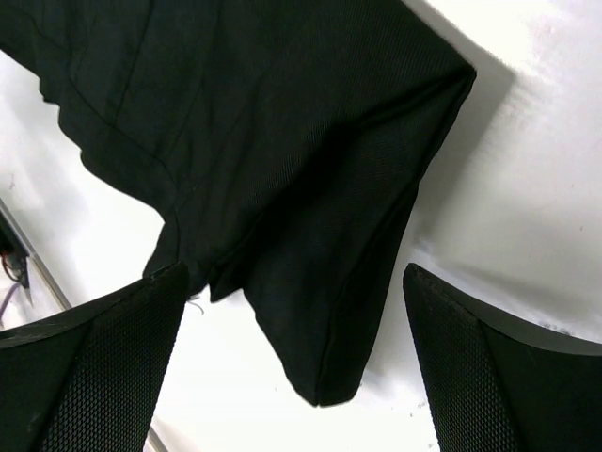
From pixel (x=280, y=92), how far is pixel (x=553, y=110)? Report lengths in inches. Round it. 4in
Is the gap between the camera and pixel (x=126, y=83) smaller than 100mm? Nope
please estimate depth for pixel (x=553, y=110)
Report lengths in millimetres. Approximately 117mm.
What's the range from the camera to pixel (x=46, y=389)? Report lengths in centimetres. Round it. 7cm from the camera.
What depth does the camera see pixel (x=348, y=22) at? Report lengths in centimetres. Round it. Depth: 13cm.
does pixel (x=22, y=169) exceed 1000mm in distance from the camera Nope
